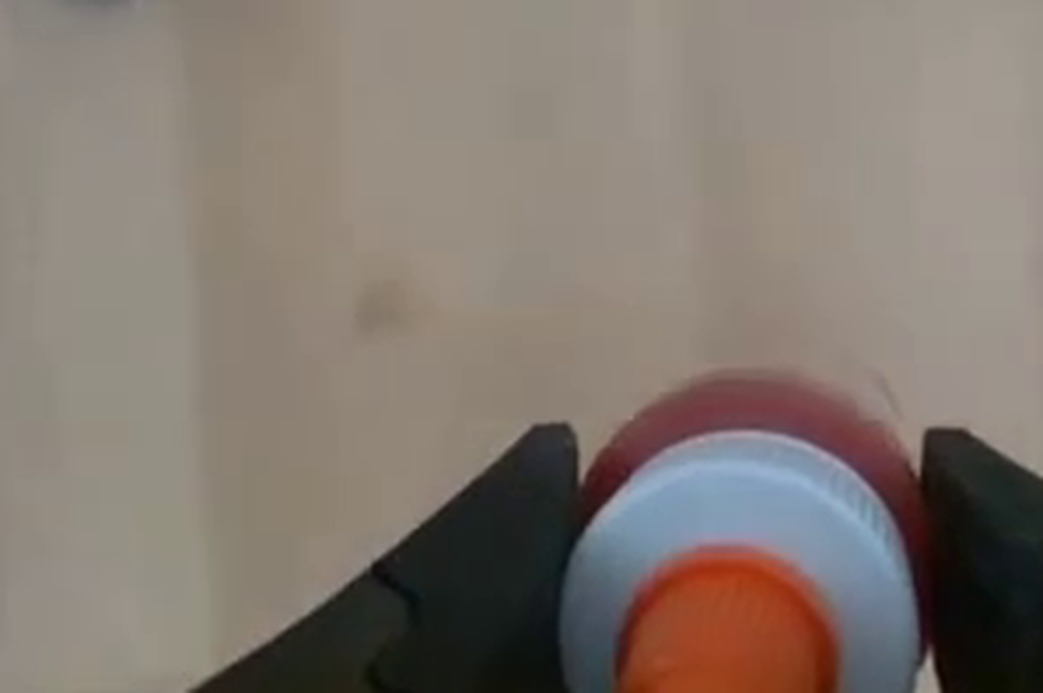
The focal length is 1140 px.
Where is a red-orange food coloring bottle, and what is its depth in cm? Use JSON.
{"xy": [736, 610], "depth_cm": 7.7}
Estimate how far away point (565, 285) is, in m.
0.306
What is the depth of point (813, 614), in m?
0.080
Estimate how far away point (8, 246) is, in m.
0.322
